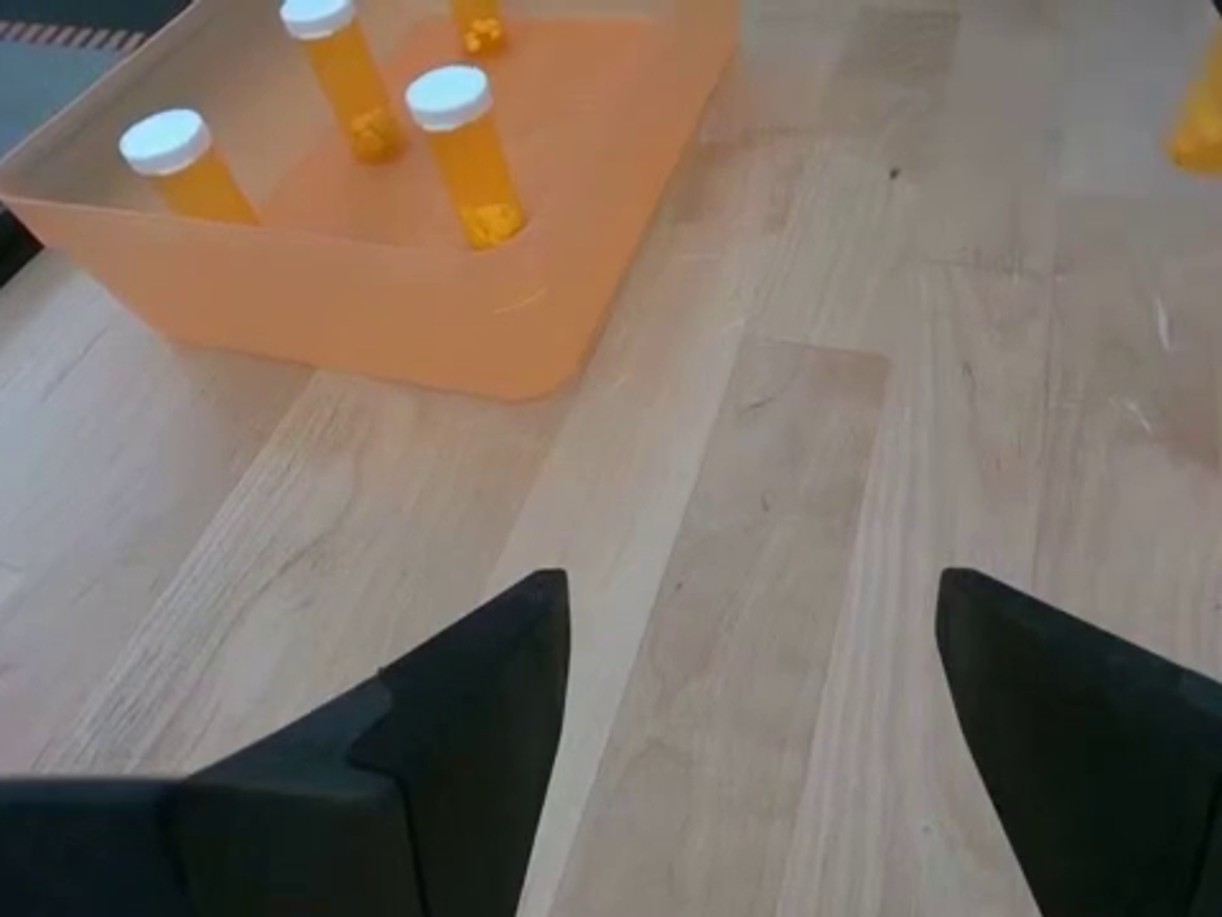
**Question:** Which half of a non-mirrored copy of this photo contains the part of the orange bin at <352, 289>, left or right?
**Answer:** Left.

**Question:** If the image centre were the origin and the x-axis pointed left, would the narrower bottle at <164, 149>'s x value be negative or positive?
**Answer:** Positive.

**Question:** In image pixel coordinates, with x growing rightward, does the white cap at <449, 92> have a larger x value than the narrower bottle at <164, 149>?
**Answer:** Yes.

